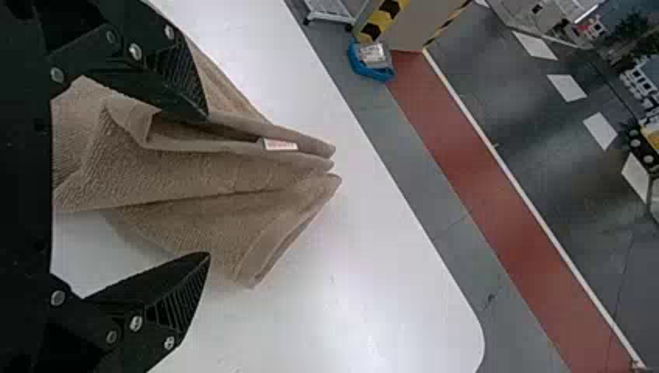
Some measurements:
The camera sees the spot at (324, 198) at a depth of 0.3 meters.
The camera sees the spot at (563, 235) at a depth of 2.8 meters.
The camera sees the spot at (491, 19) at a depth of 5.4 meters.
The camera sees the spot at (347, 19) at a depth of 2.2 meters.
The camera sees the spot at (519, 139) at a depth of 3.3 meters.
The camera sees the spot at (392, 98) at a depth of 2.2 meters.
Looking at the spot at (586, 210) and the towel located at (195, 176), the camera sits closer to the towel located at (195, 176).
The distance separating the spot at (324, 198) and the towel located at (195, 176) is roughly 0.1 meters.
